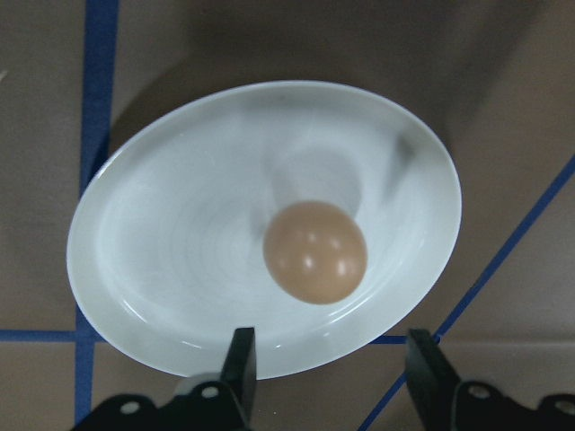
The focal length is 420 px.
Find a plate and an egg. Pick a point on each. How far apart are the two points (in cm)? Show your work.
Plate: at (168, 274), depth ≈ 20.8 cm
Egg: at (314, 246), depth ≈ 16.8 cm
Gap in the image plane ≈ 7.3 cm
Depth gap = 20.8 - 16.8 = 4.0 cm
Straight-line distance = √(gap in the image plane² + depth gap²) = √(7.3² + 4.0²) = 8.3 cm
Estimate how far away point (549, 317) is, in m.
0.327
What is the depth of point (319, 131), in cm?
17.3
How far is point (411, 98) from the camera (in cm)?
18.1
